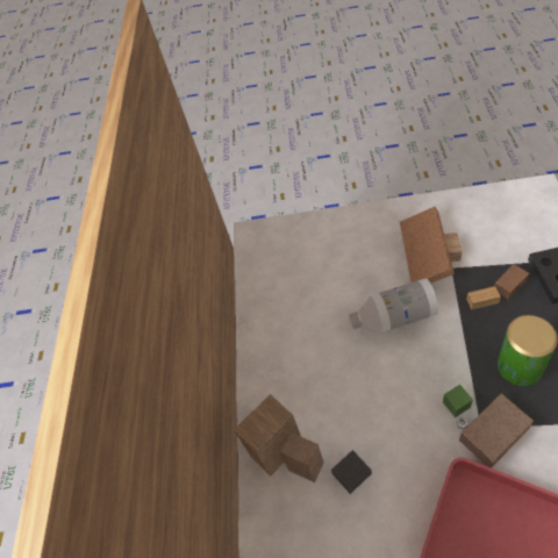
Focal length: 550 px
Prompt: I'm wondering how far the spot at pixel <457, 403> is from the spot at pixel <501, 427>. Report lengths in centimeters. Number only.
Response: 7.4

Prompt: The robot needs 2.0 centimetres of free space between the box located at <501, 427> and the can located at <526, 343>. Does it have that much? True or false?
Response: True

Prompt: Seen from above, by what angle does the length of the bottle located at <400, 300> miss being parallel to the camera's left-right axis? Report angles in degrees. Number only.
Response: 14

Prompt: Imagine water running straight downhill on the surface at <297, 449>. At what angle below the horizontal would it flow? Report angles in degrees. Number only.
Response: 0

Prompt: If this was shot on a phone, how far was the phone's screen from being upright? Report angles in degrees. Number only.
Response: 52

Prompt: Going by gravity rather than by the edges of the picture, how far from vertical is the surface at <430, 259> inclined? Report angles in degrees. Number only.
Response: 64

